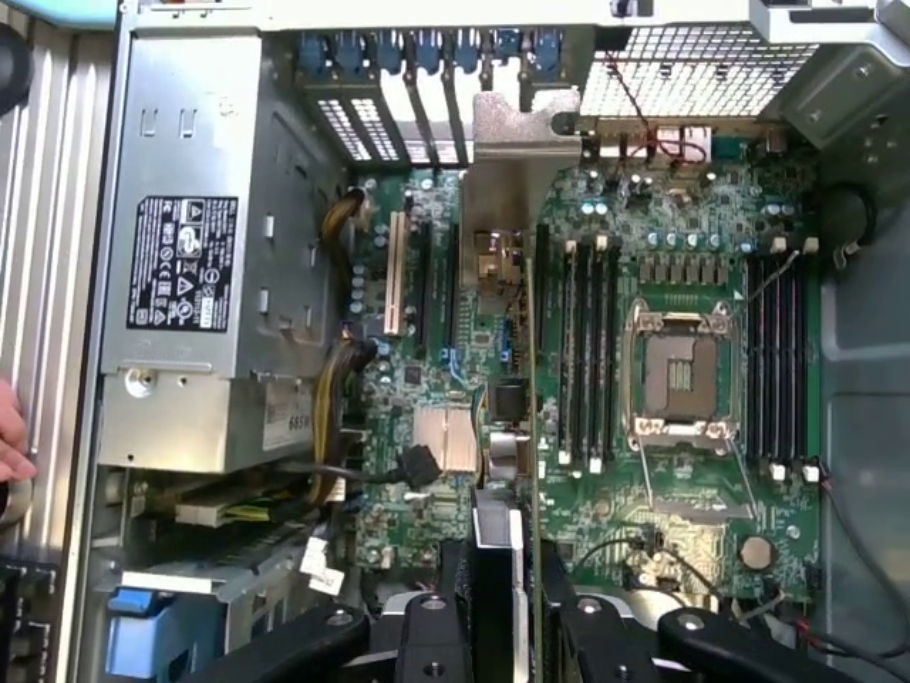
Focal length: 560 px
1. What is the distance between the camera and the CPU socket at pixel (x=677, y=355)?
Estimated at 37.7 centimeters.
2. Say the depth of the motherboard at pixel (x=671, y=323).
It's roughly 38.0 centimeters from the lens.
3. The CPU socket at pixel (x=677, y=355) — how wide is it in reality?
I'd say 7.7 centimeters.
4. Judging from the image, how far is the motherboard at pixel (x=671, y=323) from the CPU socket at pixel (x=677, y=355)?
Close to 2.2 centimeters.
